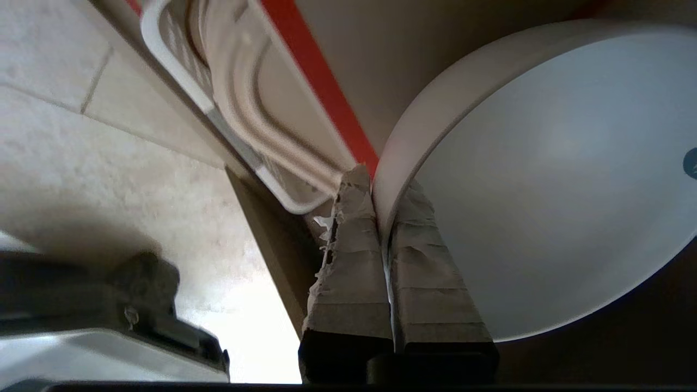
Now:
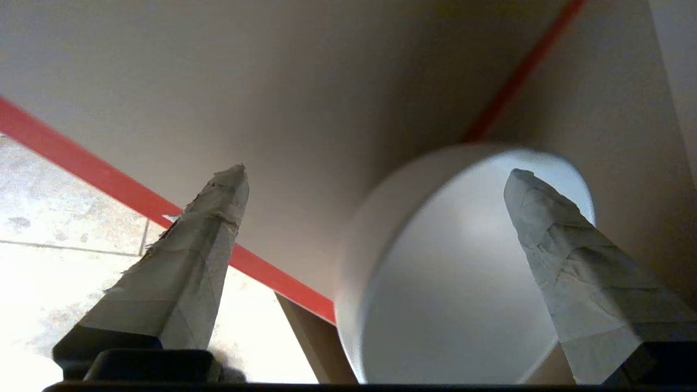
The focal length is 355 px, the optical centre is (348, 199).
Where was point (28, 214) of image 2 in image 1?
out of view
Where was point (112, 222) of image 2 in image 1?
[53, 62]
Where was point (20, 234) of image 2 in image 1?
out of view
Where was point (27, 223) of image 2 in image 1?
out of view
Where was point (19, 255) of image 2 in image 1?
out of view
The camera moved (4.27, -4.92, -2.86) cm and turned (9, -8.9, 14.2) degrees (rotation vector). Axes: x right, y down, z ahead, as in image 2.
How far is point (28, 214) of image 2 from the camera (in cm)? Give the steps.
Same point in image 1: out of view, so can't triangulate
Depth: about 51.9 cm
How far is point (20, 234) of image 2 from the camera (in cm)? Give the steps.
Same point in image 1: out of view, so can't triangulate
Depth: about 52.3 cm
